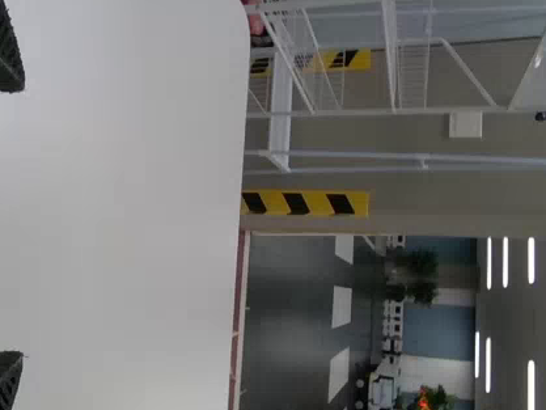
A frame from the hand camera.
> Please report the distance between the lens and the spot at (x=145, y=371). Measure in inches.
14.9
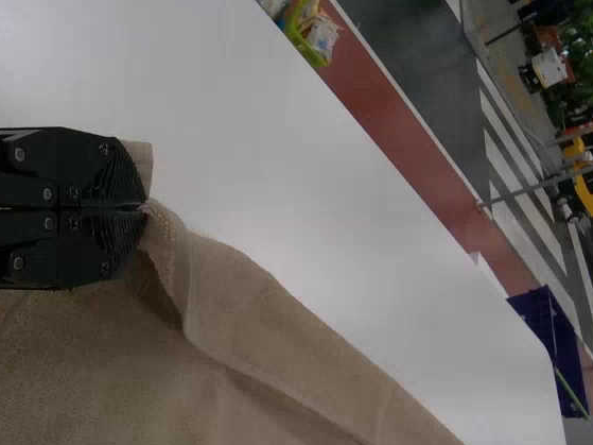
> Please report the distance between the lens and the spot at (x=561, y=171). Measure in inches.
284.8
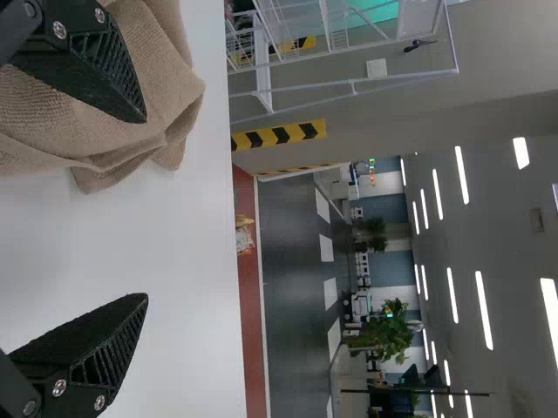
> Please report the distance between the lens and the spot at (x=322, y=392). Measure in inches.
204.9
